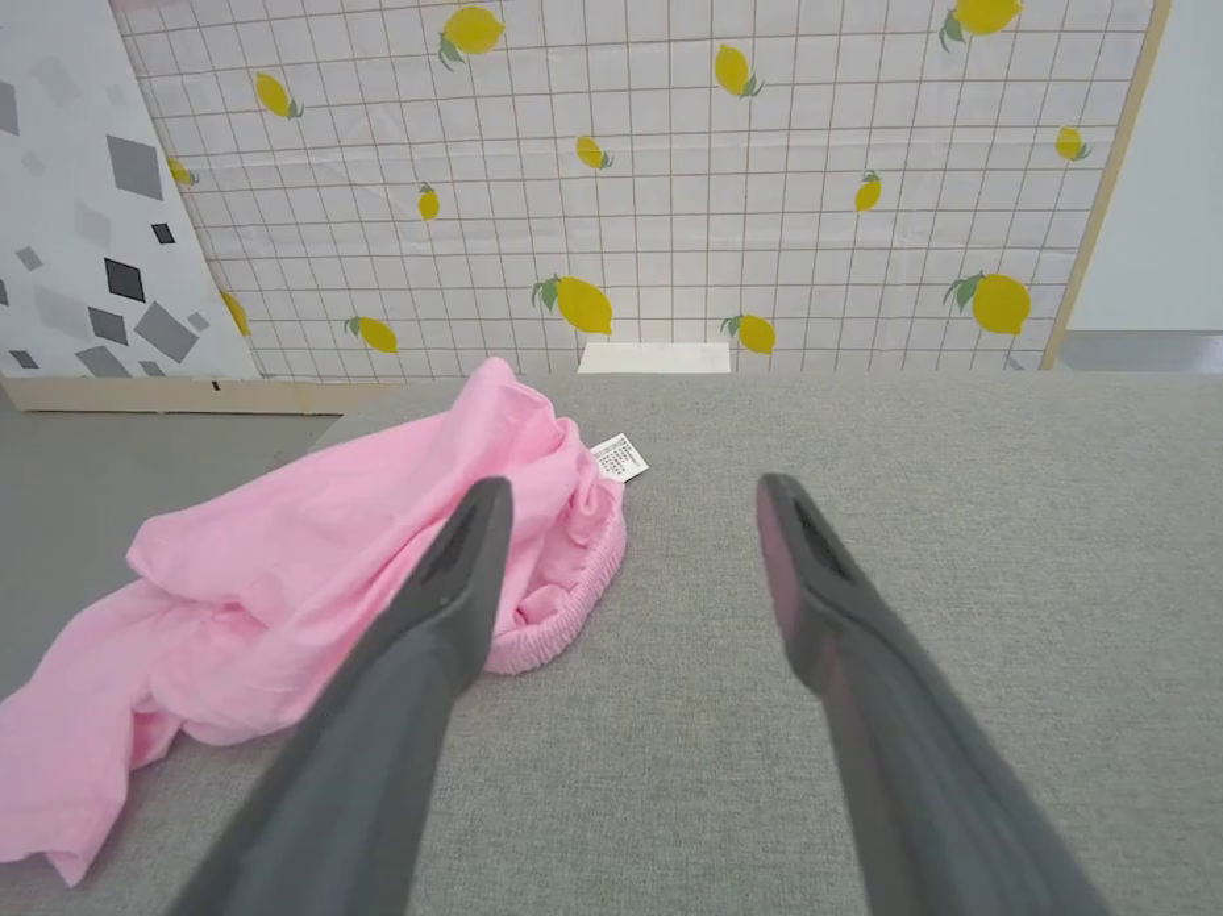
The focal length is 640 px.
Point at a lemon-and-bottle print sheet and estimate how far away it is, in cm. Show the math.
Position in the image: (514, 179)
Edge pixels: (182, 190), (1098, 190)
Size in the image = 1098 − 182 = 916 px
Real size ≈ 124.5 cm
Distance from the camera = focal length × real size ÷ size in the image = 640 × 124.5 ÷ 916 = 87.0 cm
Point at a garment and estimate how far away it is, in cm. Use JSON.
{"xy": [204, 656], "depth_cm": 23.6}
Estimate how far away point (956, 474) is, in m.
0.337
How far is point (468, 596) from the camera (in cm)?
8.6
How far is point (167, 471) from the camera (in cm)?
106.6
